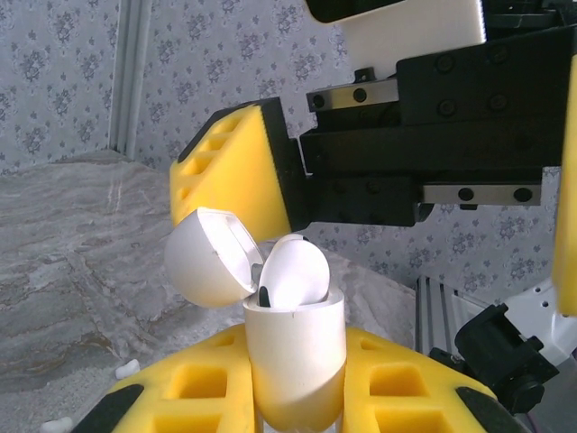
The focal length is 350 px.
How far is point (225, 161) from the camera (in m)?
0.125
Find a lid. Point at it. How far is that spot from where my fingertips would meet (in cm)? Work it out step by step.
Where the fingertips would meet: pixel (293, 347), depth ≈ 9.3 cm
Lid: pixel (211, 252), depth ≈ 7.9 cm
Forward = object depth − fingertip depth = 7.9 − 9.3 = -1.4 cm
Right of the fingertips ≈ -1.9 cm
Down from the fingertips ≈ -2.7 cm
Total distance = √(forward² + right² + down²) = √((-1.4)² + (-1.9)² + (-2.7)²) = 3.6 cm
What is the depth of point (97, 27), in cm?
66.3
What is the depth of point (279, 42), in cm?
67.0
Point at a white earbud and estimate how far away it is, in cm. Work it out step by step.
Pixel: (295, 277)
Edge pixels: (262, 271), (329, 271)
Span in the image = 329 − 262 = 67 px
True span ≈ 1.4 cm
Distance = focal length × true span ÷ span in the image = 350 × 1.4 ÷ 67 = 7.3 cm
